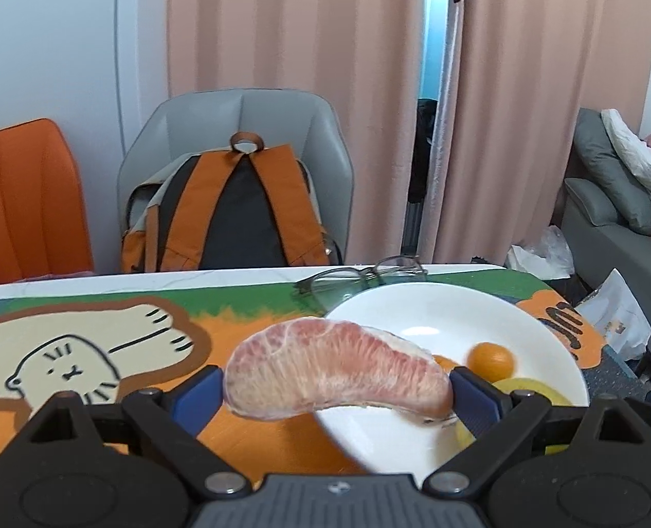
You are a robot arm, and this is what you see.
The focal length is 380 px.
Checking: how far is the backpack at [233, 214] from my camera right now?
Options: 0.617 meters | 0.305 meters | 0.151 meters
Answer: 0.617 meters
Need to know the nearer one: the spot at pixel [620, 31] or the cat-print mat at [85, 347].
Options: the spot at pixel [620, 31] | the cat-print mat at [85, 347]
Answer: the cat-print mat at [85, 347]
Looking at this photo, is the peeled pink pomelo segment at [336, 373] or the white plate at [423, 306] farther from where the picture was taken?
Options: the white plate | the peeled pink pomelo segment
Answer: the white plate
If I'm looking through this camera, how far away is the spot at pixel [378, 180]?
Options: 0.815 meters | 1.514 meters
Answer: 1.514 meters
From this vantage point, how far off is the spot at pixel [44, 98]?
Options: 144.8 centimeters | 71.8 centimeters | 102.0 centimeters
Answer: 71.8 centimeters
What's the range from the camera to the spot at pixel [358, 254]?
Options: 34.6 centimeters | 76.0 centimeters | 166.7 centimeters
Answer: 166.7 centimeters
